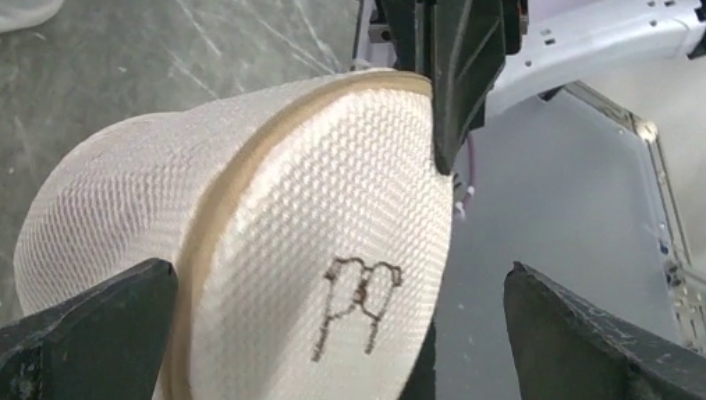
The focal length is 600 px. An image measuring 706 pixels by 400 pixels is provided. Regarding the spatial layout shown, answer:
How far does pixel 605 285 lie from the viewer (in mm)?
724

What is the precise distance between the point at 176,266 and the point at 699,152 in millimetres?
1534

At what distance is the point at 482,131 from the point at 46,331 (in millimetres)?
689

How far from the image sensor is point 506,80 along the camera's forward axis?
1.621ft

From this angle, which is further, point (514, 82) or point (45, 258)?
point (514, 82)

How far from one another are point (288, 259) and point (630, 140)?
0.889 meters

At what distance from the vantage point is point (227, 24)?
1.988 feet

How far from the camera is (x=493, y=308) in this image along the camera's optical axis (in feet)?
1.979

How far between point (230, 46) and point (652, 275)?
61.1cm

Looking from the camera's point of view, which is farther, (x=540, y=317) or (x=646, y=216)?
(x=646, y=216)

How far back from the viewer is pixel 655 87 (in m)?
1.242

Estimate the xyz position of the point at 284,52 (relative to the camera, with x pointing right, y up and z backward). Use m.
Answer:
(-0.071, 0.154, -0.629)

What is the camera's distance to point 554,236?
0.719m

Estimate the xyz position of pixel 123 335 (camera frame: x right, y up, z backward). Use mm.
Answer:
(-45, -27, -119)

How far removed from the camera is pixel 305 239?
0.627ft

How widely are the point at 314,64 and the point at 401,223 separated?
44.0 centimetres

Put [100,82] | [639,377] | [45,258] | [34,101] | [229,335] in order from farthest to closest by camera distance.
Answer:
[100,82] → [34,101] → [45,258] → [229,335] → [639,377]

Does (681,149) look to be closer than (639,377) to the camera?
No

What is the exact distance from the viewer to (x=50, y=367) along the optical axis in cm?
9.1

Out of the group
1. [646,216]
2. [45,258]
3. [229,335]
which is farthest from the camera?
[646,216]

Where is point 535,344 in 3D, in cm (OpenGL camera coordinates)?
(3.7, -2.9, -12.0)

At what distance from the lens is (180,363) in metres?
0.167

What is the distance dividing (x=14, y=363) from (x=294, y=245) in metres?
0.109
